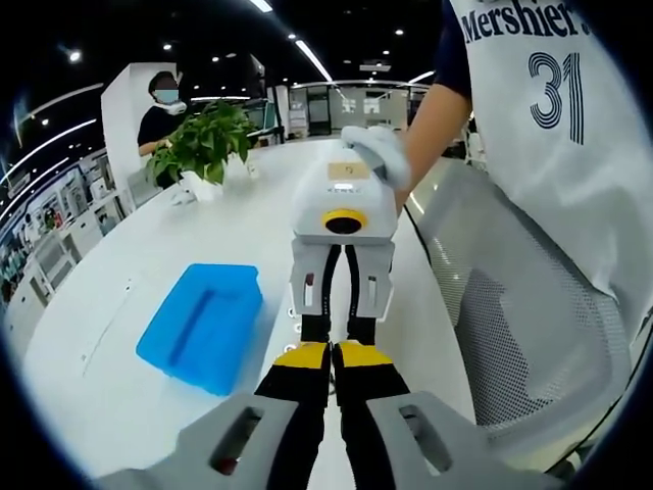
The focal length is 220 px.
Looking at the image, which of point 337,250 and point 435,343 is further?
point 435,343

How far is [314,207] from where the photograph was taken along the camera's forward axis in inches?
5.01

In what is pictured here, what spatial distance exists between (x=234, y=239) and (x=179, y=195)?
1.585ft

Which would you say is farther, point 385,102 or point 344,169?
point 385,102

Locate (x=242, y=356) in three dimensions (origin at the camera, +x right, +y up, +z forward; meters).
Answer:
(-0.103, -0.130, 0.214)

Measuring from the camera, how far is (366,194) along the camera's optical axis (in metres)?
0.122

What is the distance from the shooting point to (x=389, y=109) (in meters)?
4.916

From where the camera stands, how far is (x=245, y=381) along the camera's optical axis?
188mm

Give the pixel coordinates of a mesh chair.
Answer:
(510, 338)

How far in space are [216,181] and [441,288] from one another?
65.8 cm

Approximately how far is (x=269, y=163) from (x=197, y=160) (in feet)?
1.792

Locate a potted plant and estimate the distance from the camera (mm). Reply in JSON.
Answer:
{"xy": [205, 143], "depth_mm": 483}

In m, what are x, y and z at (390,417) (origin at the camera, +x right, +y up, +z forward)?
(0.017, -0.049, 0.045)

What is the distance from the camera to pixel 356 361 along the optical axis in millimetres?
88

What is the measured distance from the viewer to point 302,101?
505.1 cm

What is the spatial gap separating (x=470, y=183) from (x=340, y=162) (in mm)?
292

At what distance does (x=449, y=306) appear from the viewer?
0.910ft

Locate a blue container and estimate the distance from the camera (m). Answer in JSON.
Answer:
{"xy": [199, 322], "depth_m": 0.251}

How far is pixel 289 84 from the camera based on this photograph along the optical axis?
15.282 ft
